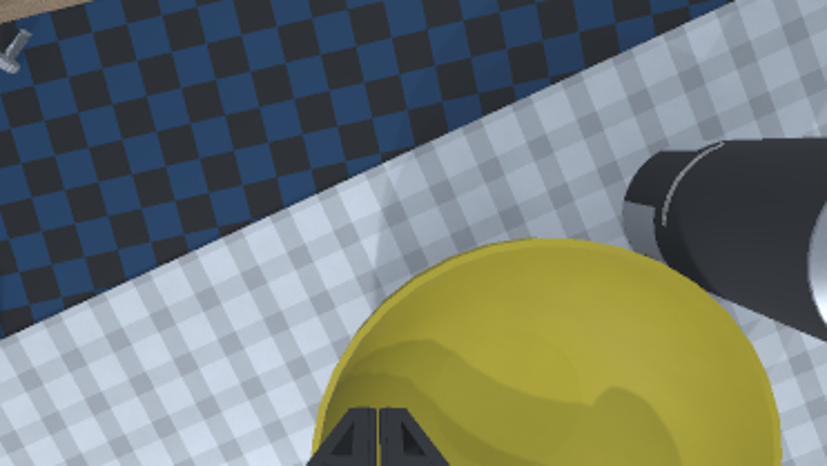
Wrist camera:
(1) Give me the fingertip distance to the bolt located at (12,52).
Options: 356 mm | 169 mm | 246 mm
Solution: 246 mm
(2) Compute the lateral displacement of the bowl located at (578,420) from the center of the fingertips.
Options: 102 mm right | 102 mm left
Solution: 102 mm right
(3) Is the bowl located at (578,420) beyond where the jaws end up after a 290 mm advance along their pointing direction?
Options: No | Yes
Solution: No
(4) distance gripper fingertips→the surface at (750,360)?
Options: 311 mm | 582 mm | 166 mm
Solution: 166 mm
